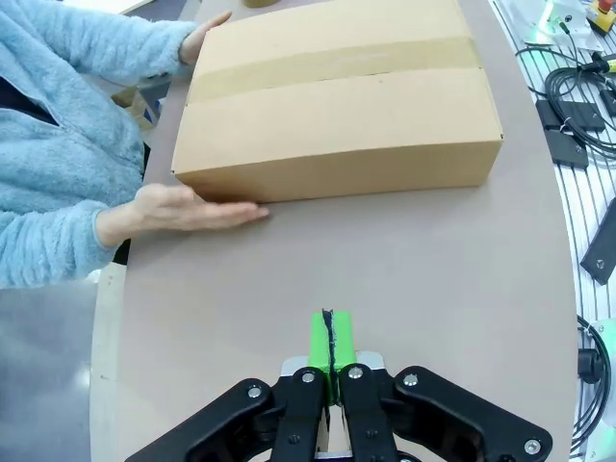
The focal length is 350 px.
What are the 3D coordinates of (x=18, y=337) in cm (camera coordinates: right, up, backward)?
(-191.0, -67.5, -168.0)

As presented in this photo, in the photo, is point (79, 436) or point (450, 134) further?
point (79, 436)

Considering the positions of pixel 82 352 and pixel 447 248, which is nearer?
pixel 447 248

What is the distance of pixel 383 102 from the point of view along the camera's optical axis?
0.327 metres

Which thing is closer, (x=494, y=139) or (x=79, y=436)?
(x=494, y=139)

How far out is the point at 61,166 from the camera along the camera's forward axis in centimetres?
44.8

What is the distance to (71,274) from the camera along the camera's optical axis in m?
0.398

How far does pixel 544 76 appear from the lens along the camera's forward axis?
1.807 feet

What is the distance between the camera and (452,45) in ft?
1.075

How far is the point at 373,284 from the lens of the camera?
1.242 feet

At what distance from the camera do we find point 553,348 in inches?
11.92

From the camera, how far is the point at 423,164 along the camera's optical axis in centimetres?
33.9

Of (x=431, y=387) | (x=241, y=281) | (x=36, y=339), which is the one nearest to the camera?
(x=431, y=387)

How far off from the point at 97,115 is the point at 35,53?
16.9 cm

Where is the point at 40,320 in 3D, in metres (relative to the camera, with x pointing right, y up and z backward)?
(-1.618, -0.514, -1.649)

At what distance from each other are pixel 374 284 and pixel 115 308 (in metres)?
1.549

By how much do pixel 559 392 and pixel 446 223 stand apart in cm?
24.1

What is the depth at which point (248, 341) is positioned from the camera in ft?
1.295

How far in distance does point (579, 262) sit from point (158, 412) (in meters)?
0.673

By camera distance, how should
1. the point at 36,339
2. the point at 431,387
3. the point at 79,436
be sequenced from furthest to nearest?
the point at 36,339 > the point at 79,436 > the point at 431,387

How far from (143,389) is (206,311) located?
5.89 inches

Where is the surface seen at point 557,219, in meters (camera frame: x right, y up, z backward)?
(0.301, 0.019, -0.342)

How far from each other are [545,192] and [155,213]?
46.6 centimetres
